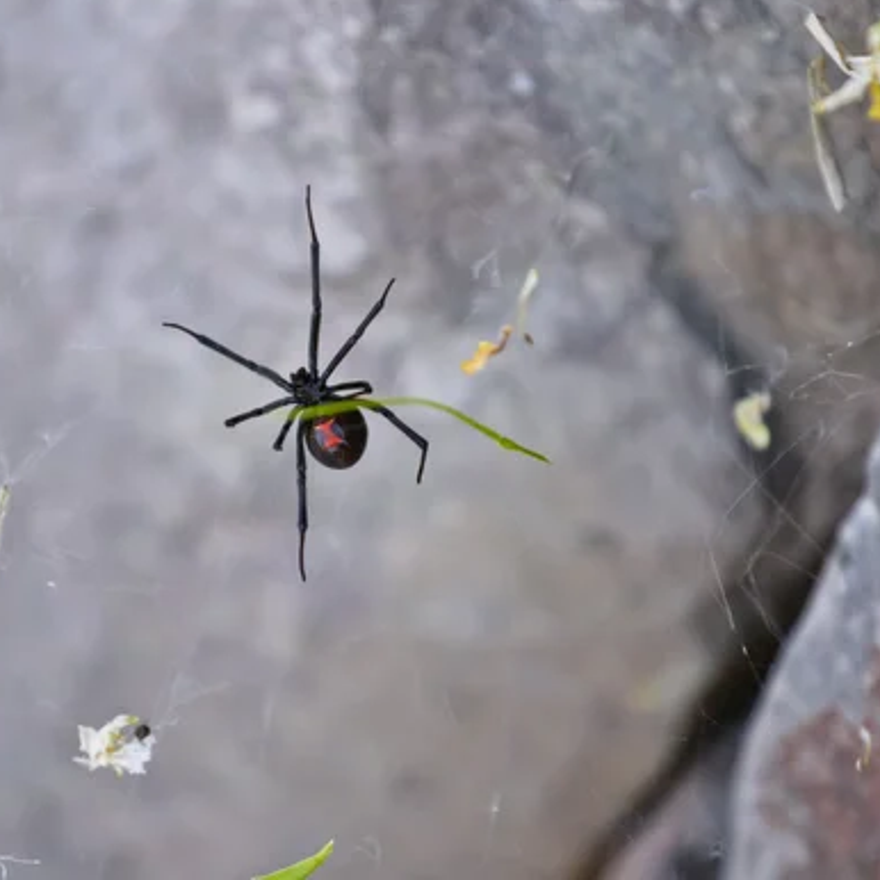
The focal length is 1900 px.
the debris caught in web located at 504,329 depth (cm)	18.8
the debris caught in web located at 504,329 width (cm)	0.3
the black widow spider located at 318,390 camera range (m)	0.194
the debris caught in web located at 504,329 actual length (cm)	1.2
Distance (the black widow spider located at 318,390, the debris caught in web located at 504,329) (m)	0.020
